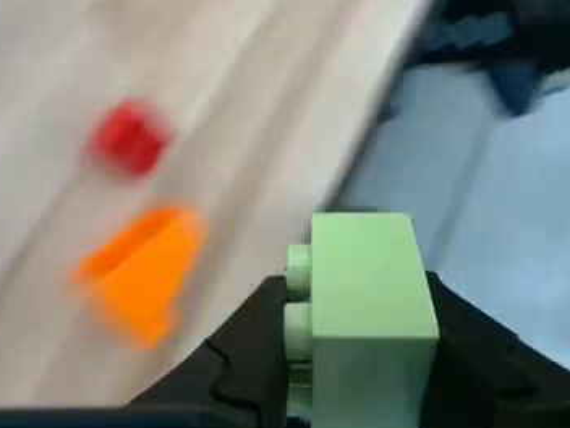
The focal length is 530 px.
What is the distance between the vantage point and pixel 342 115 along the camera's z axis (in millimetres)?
436

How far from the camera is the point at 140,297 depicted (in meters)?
0.28

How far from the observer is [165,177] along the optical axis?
318 millimetres

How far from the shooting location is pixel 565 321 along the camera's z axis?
302.2 cm

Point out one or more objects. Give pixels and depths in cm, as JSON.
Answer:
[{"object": "pale green block", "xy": [366, 333], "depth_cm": 7.9}]

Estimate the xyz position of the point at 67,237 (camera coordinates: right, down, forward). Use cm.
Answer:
(-11.5, 1.2, 27.7)

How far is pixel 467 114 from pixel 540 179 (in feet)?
2.45

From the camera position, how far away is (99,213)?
0.949 feet

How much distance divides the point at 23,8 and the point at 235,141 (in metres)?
0.15

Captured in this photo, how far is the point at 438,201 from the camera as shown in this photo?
7.555 feet

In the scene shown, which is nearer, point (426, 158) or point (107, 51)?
point (107, 51)

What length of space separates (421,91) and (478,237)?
839mm

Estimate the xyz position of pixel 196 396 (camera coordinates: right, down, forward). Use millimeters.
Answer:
(-10, 21, 60)

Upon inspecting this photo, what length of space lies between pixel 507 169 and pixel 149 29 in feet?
8.78

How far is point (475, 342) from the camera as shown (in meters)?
0.07

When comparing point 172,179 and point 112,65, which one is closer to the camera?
point 112,65

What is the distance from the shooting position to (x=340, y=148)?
0.44 meters

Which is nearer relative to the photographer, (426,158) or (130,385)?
(130,385)
